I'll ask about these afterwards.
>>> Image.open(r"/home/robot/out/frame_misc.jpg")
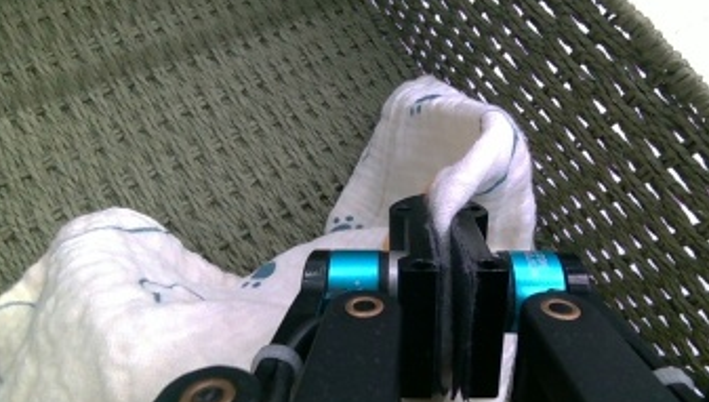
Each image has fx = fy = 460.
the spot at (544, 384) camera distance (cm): 6.3
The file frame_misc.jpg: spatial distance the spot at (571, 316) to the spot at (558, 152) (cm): 14.8
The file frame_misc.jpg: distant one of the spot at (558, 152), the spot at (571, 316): spot at (558, 152)
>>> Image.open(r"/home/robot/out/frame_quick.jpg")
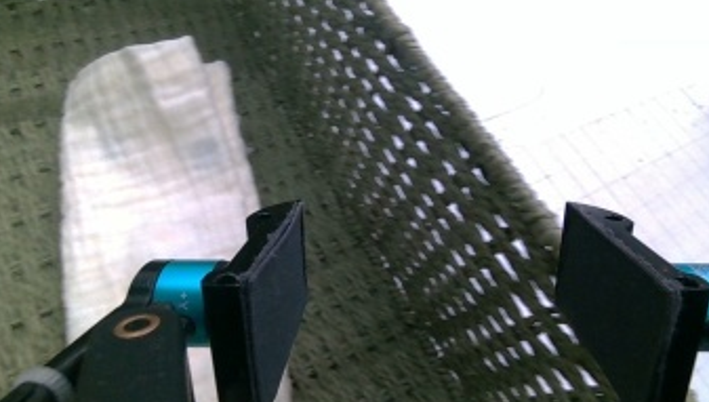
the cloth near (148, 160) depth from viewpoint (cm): 21.8
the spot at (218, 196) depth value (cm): 21.7
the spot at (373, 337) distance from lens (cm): 21.4
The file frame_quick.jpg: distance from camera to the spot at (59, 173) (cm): 23.0
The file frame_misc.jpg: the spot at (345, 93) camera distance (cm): 25.1
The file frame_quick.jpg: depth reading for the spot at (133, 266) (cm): 19.8
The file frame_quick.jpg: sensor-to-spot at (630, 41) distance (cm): 40.8
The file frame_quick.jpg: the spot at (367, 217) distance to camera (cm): 22.9
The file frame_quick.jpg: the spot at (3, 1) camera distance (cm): 27.3
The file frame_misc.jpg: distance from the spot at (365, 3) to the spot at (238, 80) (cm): 9.3
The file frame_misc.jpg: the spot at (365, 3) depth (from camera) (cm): 27.9
